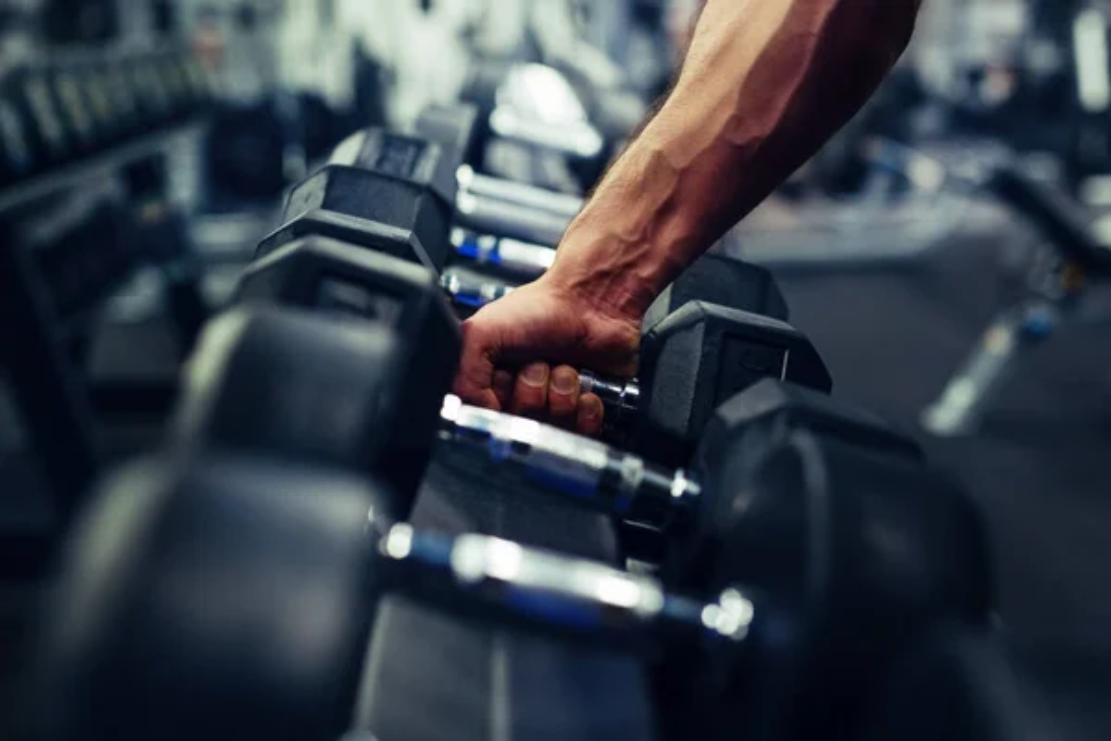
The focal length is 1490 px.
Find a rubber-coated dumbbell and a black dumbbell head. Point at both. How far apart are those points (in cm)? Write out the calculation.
Rubber-coated dumbbell: at (393, 430), depth ≈ 75.5 cm
Black dumbbell head: at (315, 393), depth ≈ 68.3 cm
Difference in the image plane ≈ 3.4 cm
Depth difference = 75.5 - 68.3 = 7.2 cm
Straight-line distance = sqrt(difference in the image plane^2 + depth difference^2) = sqrt(3.4^2 + 7.2^2) = 8.0 cm
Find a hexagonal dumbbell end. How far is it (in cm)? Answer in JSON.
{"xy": [711, 371], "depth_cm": 91.4}
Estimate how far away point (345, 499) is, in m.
0.649
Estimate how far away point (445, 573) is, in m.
0.707
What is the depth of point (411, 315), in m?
0.762
